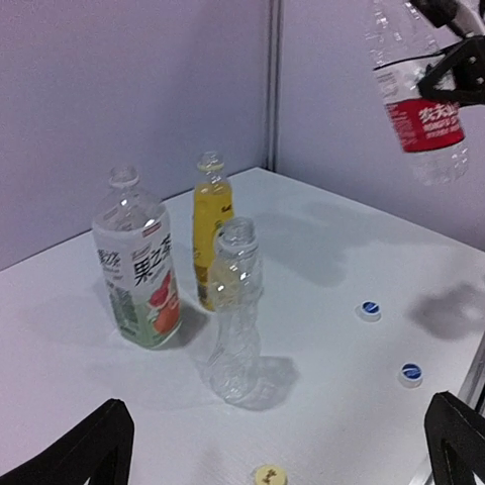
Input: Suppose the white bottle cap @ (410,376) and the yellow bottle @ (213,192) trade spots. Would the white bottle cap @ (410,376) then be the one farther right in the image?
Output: No.
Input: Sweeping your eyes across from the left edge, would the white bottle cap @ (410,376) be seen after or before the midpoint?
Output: After.
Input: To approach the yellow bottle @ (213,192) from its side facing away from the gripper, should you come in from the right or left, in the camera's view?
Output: Left.
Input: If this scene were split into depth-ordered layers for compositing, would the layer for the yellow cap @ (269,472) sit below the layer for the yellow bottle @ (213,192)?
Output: No.
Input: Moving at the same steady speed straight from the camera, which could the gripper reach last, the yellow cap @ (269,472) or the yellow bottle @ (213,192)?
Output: The yellow bottle.
